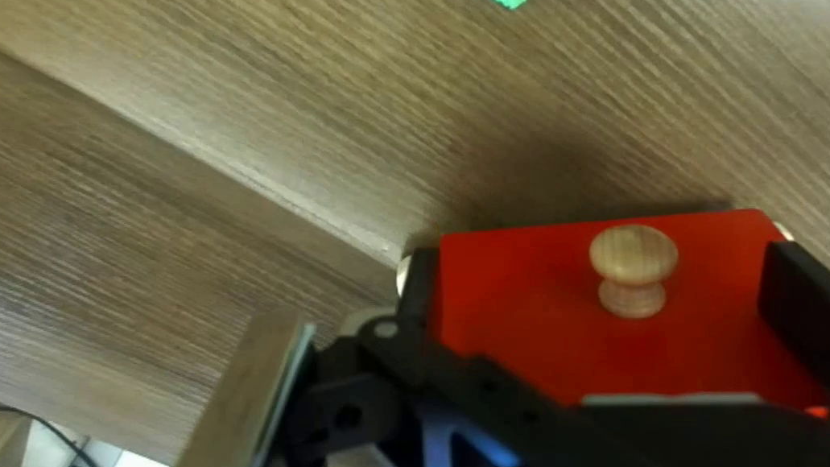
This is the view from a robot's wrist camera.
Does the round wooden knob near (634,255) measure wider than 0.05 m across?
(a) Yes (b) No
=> (b)
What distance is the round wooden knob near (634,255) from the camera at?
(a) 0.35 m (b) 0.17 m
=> (b)
